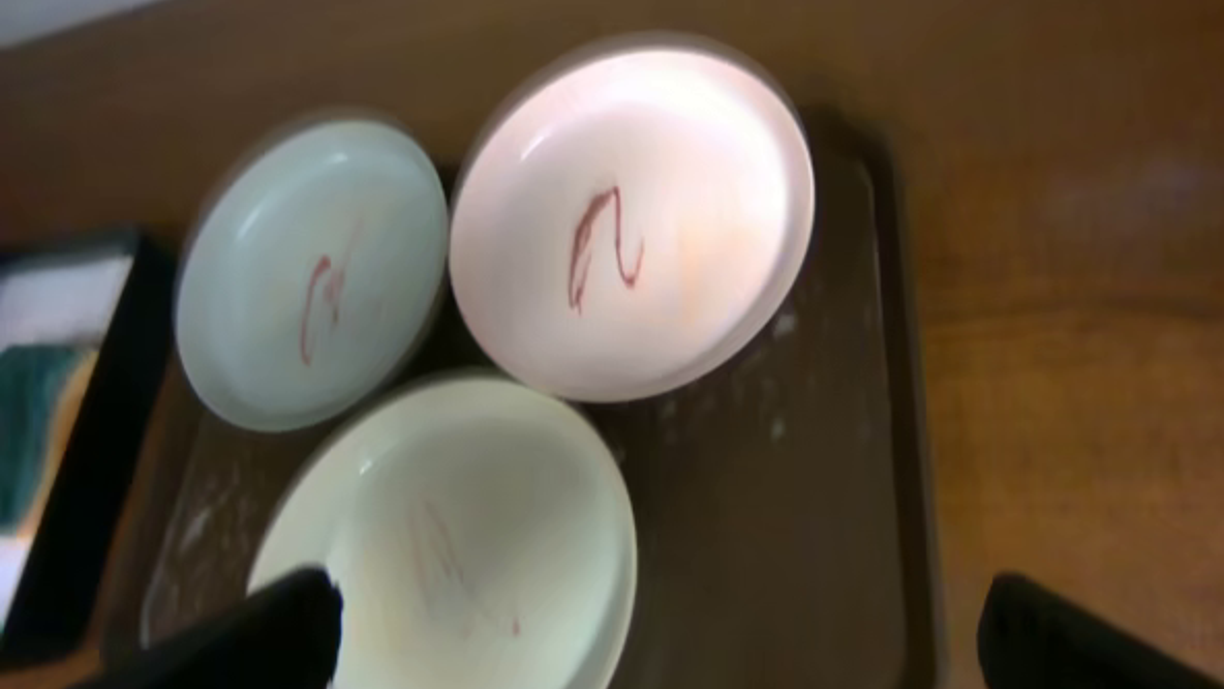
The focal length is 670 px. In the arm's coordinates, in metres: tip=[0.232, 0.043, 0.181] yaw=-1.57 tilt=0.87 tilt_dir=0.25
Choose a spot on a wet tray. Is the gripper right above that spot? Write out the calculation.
Wet tray: pixel (782, 630)
Spot straight below the gripper: (791, 630)
Gap right in the picture ≈ -0.004 m
Gap up in the picture ≈ 0.000 m
Picture right, in the arm's axes = (cos(yaw), sin(yaw)) = (cos(-1.57), sin(-1.57)) = (0.001, -1.000)
Picture up, in the arm's axes = (-sin(yaw), cos(yaw)) = (1.000, 0.001)
Move = gap right × picture right + gap up × picture up = -0.004 × (0.001, -1.000) + 0.000 × (1.000, 0.001) = (0.000, 0.004) m
Goal = tip + move = (0.232, 0.043) + (0.000, 0.004) = (0.232, 0.047) m
Distance to move = √(0.000² + 0.004²) = 0.004 m
Lined up (within 0.02 m)? 0.004 < 0.02, so yes
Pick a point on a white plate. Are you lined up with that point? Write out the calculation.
White plate: pixel (457, 507)
Spot straight below the gripper: (791, 630)
Gap right in the picture ≈ -0.155 m
Gap up in the picture ≈ 0.053 m
Picture right, in the arm's axes = (cos(yaw), sin(yaw)) = (cos(-1.57), sin(-1.57)) = (0.001, -1.000)
Picture up, in the arm's axes = (-sin(yaw), cos(yaw)) = (1.000, 0.001)
Move = gap right × picture right + gap up × picture up = -0.155 × (0.001, -1.000) + 0.053 × (1.000, 0.001) = (0.053, 0.155) m
Goal = tip + move = (0.232, 0.043) + (0.053, 0.155) = (0.285, 0.198) m
Distance to move = √(0.053² + 0.155²) = 0.164 m
Lined up (within 0.02 m)? 0.164 ≥ 0.02, so no
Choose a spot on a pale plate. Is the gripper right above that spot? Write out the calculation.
Pale plate: pixel (631, 226)
Spot straight below the gripper: (791, 630)
Gap right in the picture ≈ -0.068 m
Gap up in the picture ≈ 0.192 m
Picture right, in the arm's axes = (cos(yaw), sin(yaw)) = (cos(-1.57), sin(-1.57)) = (0.001, -1.000)
Picture up, in the arm's axes = (-sin(yaw), cos(yaw)) = (1.000, 0.001)
Move = gap right × picture right + gap up × picture up = -0.068 × (0.001, -1.000) + 0.192 × (1.000, 0.001) = (0.192, 0.068) m
Goal = tip + move = (0.232, 0.043) + (0.192, 0.068) = (0.424, 0.111) m
Distance to move = √(0.192² + 0.068²) = 0.204 m
Lined up (within 0.02 m)? 0.204 ≥ 0.02, so no
